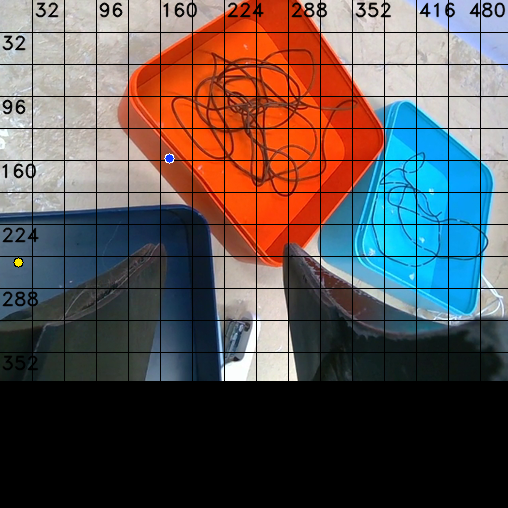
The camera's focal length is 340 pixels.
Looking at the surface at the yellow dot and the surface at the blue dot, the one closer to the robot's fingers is the surface at the blue dot.
